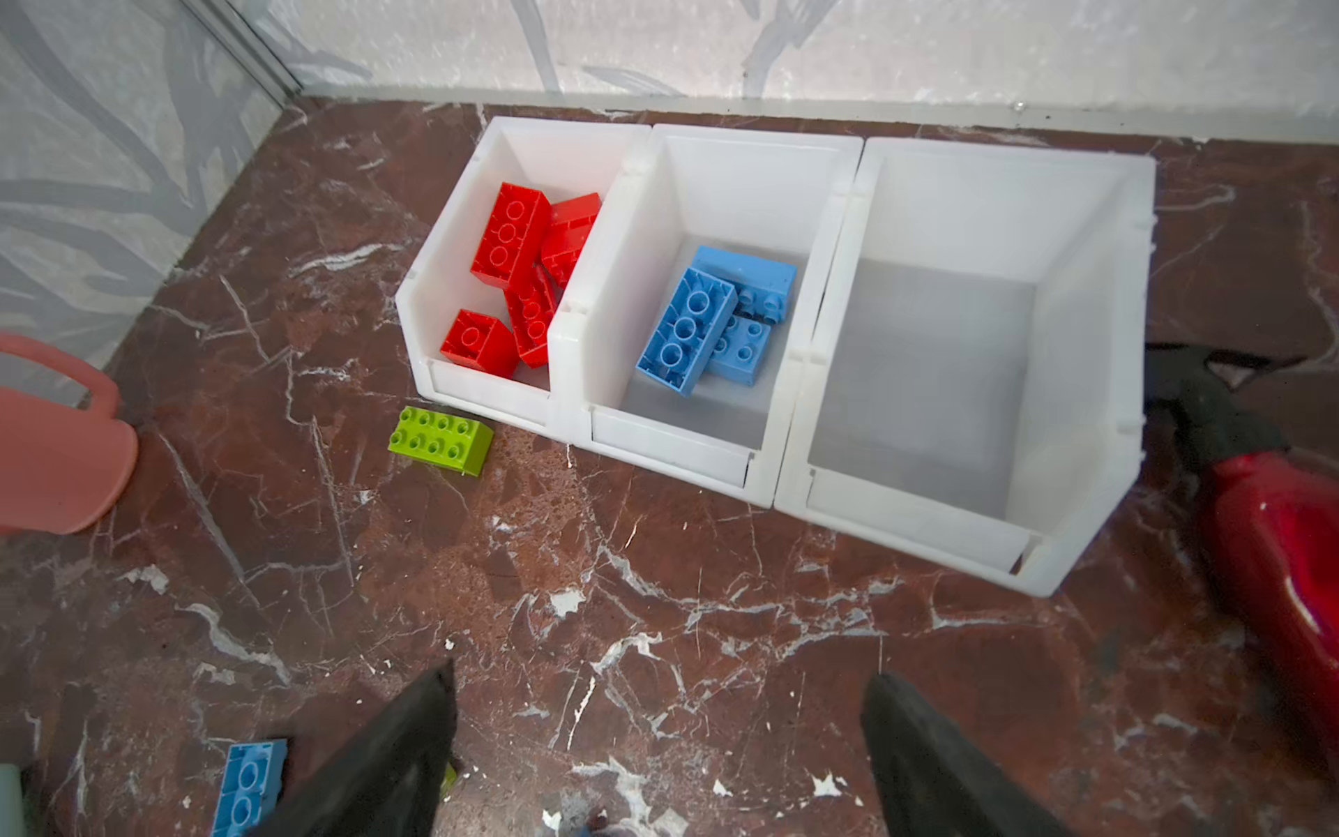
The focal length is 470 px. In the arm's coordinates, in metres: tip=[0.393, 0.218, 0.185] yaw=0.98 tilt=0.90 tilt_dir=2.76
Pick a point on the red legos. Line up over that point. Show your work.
Red legos: at (512, 232)
Going straight down, the gripper lands at: (728, 660)
Error right in the image ≈ -0.126 m
Error up in the image ≈ 0.251 m
Image right, in the arm's axes = (cos(yaw), sin(yaw)) = (cos(0.98), sin(0.98)) = (0.557, 0.830)
Image up, in the arm's axes = (-sin(yaw), cos(yaw)) = (-0.830, 0.557)
Move = error right × image right + error up × image up = -0.126 × (0.557, 0.830) + 0.251 × (-0.830, 0.557) = (-0.279, 0.035) m
Target = tip + move = (0.393, 0.218) + (-0.279, 0.035) = (0.114, 0.253) m
Distance to move = √((-0.279)² + 0.035²) = 0.281 m
Lined up before moving (within 0.02 m)? 0.281 ≥ 0.02, so no
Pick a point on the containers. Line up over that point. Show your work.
Containers: at (832, 240)
Going straight down, the gripper lands at: (728, 660)
Error right in the image ≈ 0.069 m
Error up in the image ≈ 0.175 m
Image right, in the arm's axes = (cos(yaw), sin(yaw)) = (cos(0.98), sin(0.98)) = (0.557, 0.830)
Image up, in the arm's axes = (-sin(yaw), cos(yaw)) = (-0.830, 0.557)
Move = error right × image right + error up × image up = 0.069 × (0.557, 0.830) + 0.175 × (-0.830, 0.557) = (-0.107, 0.155) m
Target = tip + move = (0.393, 0.218) + (-0.107, 0.155) = (0.286, 0.373) m
Distance to move = √((-0.107)² + 0.155²) = 0.188 m
Lined up before moving (within 0.02 m)? 0.188 ≥ 0.02, so no
